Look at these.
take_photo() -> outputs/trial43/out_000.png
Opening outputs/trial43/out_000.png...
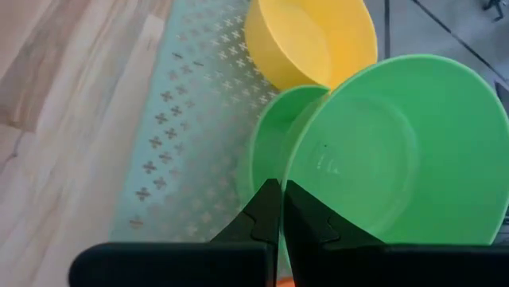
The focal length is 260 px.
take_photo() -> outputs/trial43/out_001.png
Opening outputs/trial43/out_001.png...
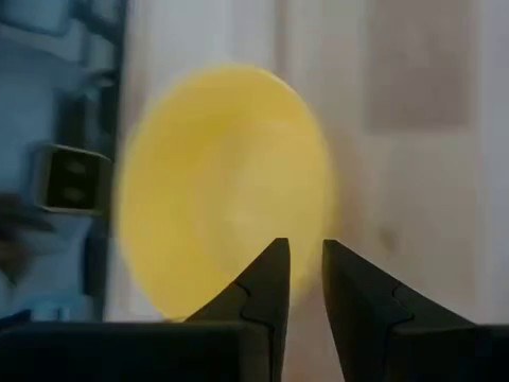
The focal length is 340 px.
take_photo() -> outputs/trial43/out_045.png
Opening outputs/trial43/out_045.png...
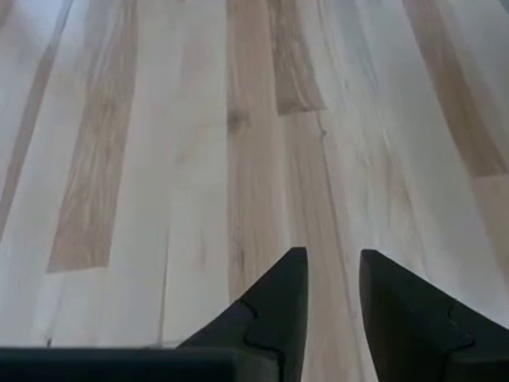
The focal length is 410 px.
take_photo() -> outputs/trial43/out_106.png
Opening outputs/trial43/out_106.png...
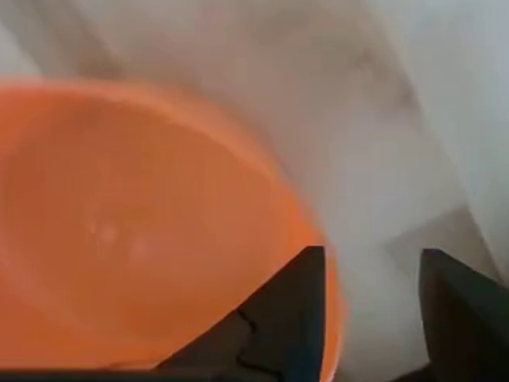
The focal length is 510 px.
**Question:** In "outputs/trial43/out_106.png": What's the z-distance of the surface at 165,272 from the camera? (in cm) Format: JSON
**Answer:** {"estimate_cm": 17.6}

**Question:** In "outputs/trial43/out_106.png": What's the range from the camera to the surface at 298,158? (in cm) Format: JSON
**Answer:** {"estimate_cm": 16.0}

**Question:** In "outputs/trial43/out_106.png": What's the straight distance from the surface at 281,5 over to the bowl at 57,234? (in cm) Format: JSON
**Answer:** {"estimate_cm": 10.0}

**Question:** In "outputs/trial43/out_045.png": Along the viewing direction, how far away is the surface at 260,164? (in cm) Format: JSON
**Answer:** {"estimate_cm": 32.6}

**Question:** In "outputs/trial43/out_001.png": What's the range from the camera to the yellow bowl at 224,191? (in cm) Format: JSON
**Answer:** {"estimate_cm": 19.6}

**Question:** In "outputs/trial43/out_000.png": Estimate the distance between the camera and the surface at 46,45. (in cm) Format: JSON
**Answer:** {"estimate_cm": 26.0}

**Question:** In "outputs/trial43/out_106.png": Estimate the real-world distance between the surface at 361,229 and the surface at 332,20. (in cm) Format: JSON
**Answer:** {"estimate_cm": 6.9}

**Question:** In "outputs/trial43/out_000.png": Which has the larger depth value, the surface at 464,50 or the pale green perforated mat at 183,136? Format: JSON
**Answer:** {"estimate": "surface at 464,50"}

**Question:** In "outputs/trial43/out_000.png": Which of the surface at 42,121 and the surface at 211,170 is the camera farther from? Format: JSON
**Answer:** {"estimate": "surface at 42,121"}

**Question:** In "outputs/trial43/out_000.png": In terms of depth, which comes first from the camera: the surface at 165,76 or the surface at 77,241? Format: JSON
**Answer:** {"estimate": "surface at 165,76"}

